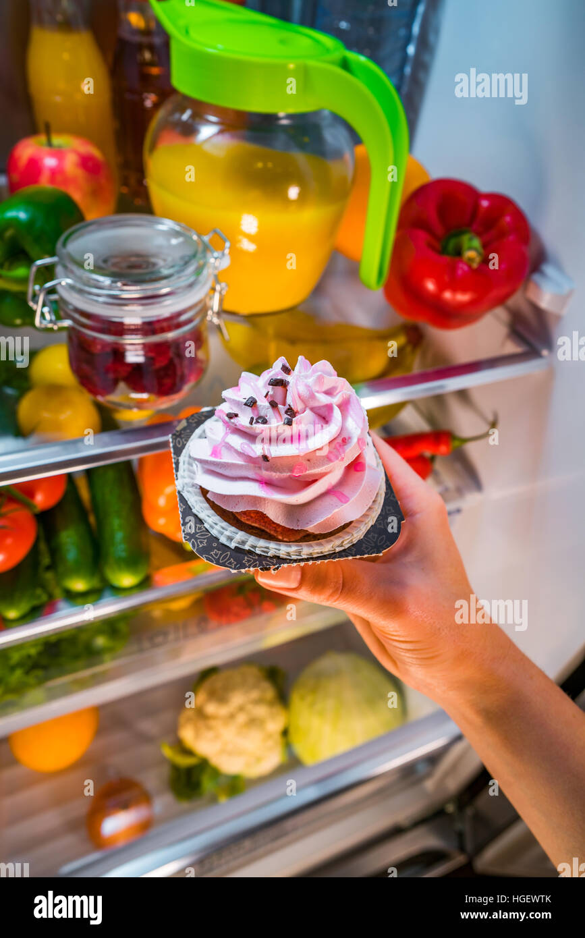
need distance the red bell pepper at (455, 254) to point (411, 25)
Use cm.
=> 17.7 cm
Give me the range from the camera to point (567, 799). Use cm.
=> 46.0 cm
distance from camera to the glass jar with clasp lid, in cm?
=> 46.6 cm
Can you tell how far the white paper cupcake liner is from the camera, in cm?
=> 42.2 cm
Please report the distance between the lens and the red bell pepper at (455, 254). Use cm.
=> 57.1 cm
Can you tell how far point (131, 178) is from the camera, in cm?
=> 63.0 cm
